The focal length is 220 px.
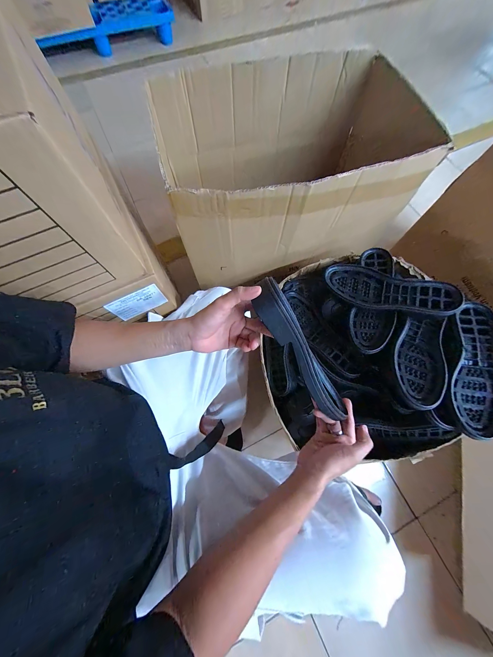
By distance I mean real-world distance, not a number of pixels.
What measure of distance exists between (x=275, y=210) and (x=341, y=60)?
0.45m

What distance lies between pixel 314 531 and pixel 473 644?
78.3 centimetres

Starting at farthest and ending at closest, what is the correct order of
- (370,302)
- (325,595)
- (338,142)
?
(338,142) → (370,302) → (325,595)

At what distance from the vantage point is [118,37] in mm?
1459

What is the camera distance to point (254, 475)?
36.6 centimetres

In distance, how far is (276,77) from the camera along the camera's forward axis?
21.42 inches

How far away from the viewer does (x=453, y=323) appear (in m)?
0.43

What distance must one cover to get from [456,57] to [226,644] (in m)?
2.59

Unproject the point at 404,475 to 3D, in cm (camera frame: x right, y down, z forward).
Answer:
(55.0, 51.2, 75.9)

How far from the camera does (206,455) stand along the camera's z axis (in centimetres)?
40.0

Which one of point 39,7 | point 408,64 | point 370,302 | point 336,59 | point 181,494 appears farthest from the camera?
point 408,64

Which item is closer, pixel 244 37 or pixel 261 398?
pixel 261 398

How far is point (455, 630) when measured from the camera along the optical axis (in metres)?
0.59

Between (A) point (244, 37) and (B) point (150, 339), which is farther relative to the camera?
(A) point (244, 37)

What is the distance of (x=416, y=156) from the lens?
1.339 ft

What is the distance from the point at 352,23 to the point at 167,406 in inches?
91.55

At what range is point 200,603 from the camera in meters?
0.24

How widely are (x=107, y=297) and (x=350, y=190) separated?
51.0 cm

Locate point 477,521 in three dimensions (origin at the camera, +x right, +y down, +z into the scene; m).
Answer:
(0.594, 0.498, 0.563)

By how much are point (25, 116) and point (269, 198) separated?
33.2 centimetres

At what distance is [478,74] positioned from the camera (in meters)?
1.23

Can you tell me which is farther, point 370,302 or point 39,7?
point 39,7

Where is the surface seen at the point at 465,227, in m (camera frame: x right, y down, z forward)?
(0.585, -0.269, 0.584)
